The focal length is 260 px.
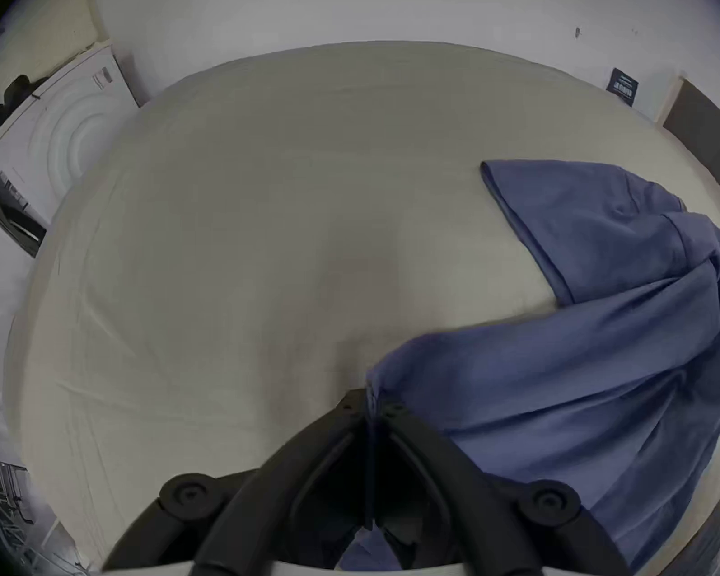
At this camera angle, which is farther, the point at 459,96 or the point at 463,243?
the point at 459,96

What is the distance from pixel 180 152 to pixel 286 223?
0.243 m

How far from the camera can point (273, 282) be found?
0.151 m

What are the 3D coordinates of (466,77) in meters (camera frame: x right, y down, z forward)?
(0.175, -0.358, 0.310)

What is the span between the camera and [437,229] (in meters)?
0.159

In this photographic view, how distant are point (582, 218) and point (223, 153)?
0.348 metres

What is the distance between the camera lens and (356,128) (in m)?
0.224

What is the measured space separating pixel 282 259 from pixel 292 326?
0.148 ft

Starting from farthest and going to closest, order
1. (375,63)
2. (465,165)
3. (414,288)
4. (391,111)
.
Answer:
1. (375,63)
2. (391,111)
3. (465,165)
4. (414,288)

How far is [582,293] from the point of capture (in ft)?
0.428

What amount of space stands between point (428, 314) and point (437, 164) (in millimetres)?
131

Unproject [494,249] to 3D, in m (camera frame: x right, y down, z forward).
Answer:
(0.087, -0.025, 0.150)

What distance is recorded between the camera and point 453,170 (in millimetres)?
185

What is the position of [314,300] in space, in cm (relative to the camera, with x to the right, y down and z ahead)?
(-2.6, 0.7, 14.4)

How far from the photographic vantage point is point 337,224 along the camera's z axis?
167 mm

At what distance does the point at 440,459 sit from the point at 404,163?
20.0 centimetres

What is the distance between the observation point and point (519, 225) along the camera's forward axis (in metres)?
0.154

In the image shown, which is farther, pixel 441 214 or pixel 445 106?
pixel 445 106

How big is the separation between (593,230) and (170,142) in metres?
0.519

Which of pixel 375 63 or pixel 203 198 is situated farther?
pixel 375 63

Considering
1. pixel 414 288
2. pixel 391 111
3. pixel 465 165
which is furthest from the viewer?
pixel 391 111

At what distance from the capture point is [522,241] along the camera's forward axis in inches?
5.94

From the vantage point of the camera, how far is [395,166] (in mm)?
190
